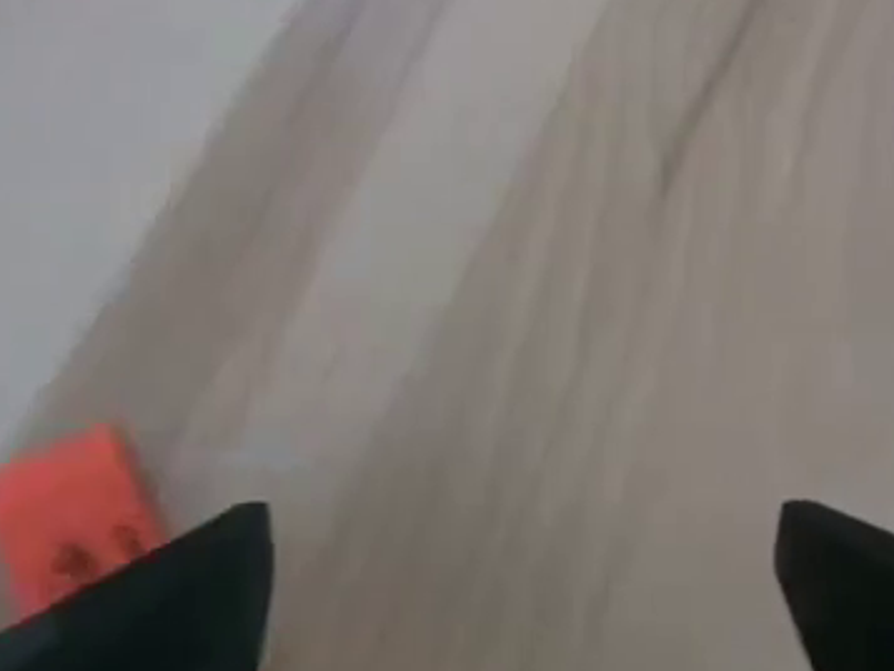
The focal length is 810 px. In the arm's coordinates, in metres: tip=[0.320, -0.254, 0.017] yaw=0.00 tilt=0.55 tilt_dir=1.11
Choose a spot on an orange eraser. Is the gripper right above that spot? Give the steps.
Orange eraser: pixel (68, 514)
Where the gripper would land: (475, 537)
Error right in the picture ≈ -0.062 m
Error up in the picture ≈ 0.004 m
Picture right, in the arm's axes = (cos(yaw), sin(yaw)) = (cos(0.00), sin(0.00)) = (1.000, 0.000)
Picture up, in the arm's axes = (-sin(yaw), cos(yaw)) = (0.000, 1.000)
Move = error right × picture right + error up × picture up = -0.062 × (1.000, 0.000) + 0.004 × (0.000, 1.000) = (-0.062, 0.004) m
Target = tip + move = (0.320, -0.254) + (-0.062, 0.004) = (0.258, -0.250) m
Length of the move = √((-0.062)² + 0.004²) = 0.062 m
Lined up (within 0.02 m)? 0.062 ≥ 0.02, so no
